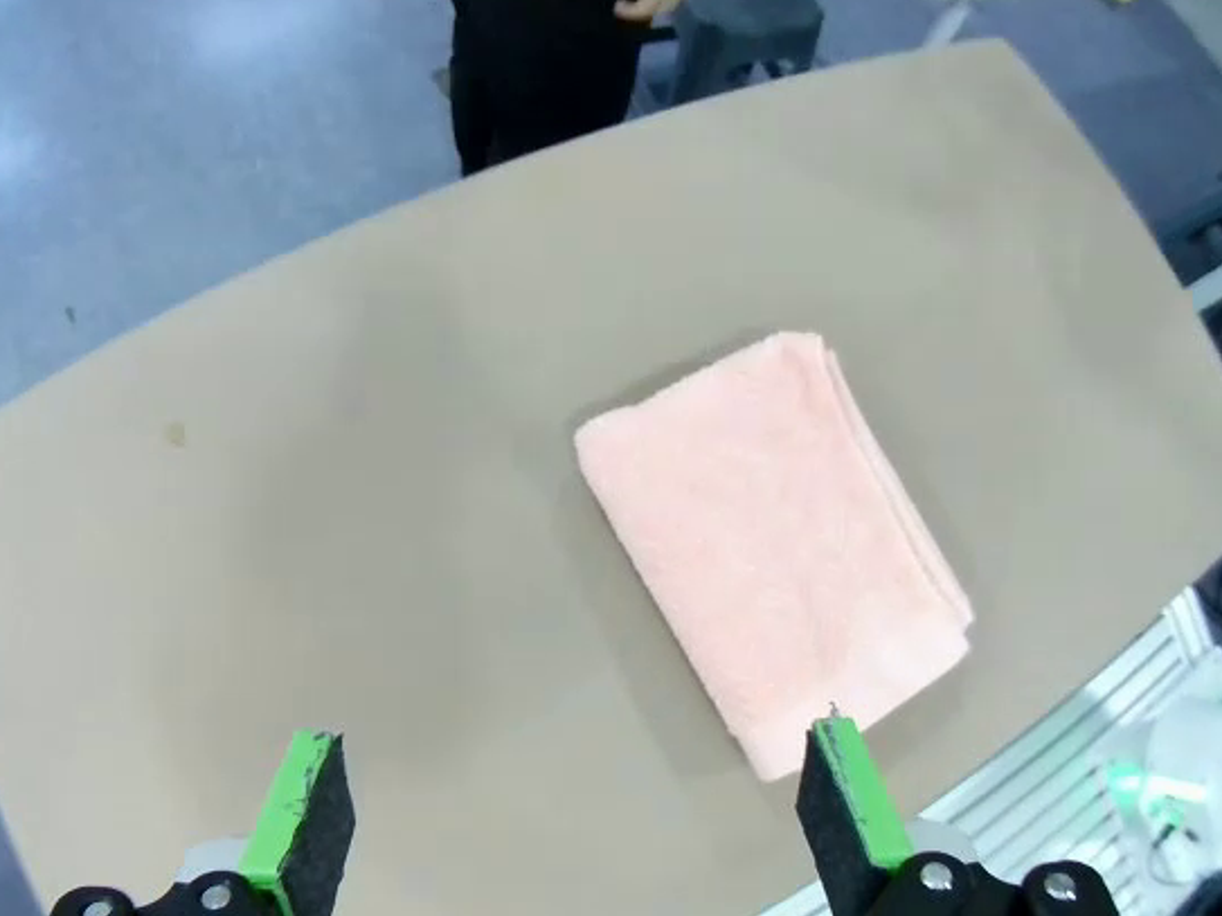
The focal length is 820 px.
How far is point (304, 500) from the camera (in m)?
0.56
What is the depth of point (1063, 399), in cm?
63.8
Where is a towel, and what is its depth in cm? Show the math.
Pixel: (773, 552)
Endpoints: (688, 377), (876, 721)
Apparent span = sqrt((876 - 688)^2 + (721 - 377)^2) = 392 px
Physical span: about 25.9 cm
Distance = focal length * physical span / apparent span = 820 * 25.9 / 392 = 54.2 cm
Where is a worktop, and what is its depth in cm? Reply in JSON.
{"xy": [268, 577], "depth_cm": 54.1}
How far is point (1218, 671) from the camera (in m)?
0.75
